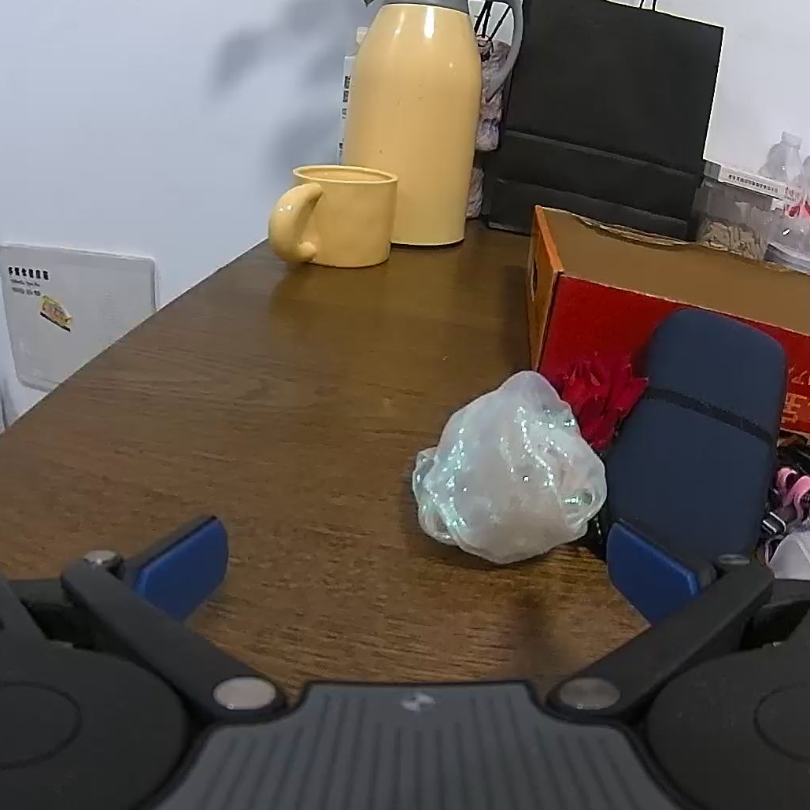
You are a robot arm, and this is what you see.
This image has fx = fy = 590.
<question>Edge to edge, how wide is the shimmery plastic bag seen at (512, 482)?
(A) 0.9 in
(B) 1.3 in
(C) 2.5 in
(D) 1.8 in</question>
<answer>C</answer>
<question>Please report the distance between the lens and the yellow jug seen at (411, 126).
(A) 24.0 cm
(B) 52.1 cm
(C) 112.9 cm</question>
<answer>B</answer>
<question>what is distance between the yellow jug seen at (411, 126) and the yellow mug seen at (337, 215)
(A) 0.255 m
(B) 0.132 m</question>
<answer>B</answer>
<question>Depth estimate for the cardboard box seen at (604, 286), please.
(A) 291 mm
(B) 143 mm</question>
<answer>A</answer>
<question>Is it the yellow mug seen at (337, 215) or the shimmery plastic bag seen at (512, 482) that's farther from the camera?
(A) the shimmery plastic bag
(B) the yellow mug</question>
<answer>B</answer>
